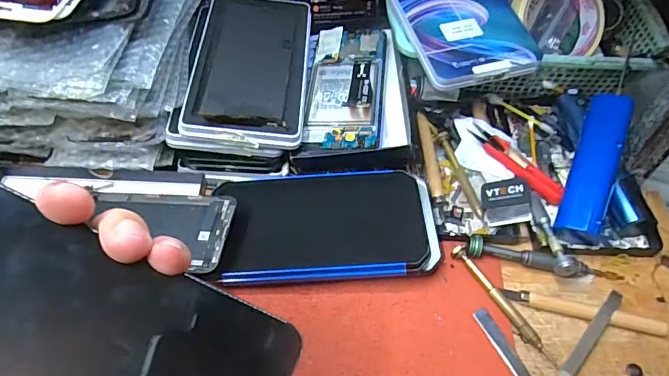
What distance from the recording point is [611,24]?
0.46m

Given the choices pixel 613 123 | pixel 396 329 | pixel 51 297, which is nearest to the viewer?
pixel 51 297

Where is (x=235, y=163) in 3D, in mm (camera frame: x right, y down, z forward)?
(-89, -21, 415)

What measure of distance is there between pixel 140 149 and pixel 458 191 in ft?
0.91

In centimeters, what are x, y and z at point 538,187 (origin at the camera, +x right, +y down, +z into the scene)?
(17.9, -0.1, 40.7)

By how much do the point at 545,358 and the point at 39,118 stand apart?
0.43m

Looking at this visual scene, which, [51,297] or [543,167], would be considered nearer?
[51,297]

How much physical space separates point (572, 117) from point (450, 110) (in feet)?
0.39

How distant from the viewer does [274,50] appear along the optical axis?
17.04 inches

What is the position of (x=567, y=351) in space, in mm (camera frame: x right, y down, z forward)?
(170, 120, 338)

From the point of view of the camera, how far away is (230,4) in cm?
45.6

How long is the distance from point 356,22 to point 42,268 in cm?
38.5

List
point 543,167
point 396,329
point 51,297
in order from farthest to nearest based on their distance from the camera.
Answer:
point 543,167 > point 396,329 > point 51,297

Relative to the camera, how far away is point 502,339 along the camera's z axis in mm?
342

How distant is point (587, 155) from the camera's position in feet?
1.26

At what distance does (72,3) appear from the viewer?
312mm

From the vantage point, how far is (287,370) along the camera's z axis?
17.8 centimetres

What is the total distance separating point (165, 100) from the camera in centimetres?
38.0

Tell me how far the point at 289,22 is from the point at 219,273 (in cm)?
25.4

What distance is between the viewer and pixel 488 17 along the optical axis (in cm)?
42.2

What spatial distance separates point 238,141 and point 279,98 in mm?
57

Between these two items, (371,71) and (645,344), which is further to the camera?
(371,71)

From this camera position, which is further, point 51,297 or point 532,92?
point 532,92
